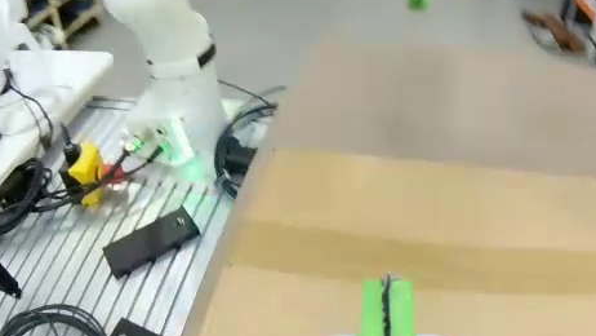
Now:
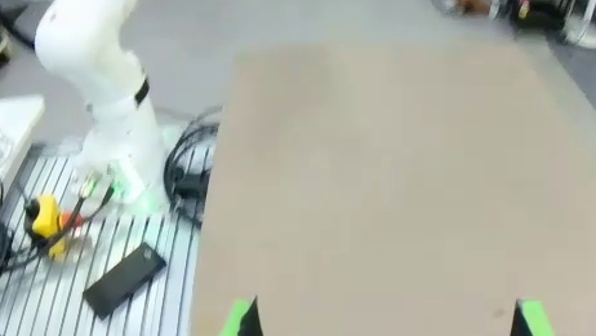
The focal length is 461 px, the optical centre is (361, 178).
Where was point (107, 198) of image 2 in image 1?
[153, 157]
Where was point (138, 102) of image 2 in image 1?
[200, 66]
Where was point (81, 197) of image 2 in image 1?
[126, 150]
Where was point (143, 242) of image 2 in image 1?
[181, 208]
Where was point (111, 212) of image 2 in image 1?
[155, 172]
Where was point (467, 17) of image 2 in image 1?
[563, 53]
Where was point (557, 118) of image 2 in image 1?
out of view
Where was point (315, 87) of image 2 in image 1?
[389, 79]
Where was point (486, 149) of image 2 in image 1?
[562, 171]
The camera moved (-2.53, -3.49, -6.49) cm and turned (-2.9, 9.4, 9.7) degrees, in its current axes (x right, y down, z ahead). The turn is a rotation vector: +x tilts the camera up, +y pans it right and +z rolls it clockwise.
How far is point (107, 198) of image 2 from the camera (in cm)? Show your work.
In image 1: (153, 157)
Lens distortion: too large to triangulate
Depth ~ 72.3 cm
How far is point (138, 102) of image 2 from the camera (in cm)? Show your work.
In image 1: (200, 66)
Lens distortion: too large to triangulate
Depth ~ 69.6 cm
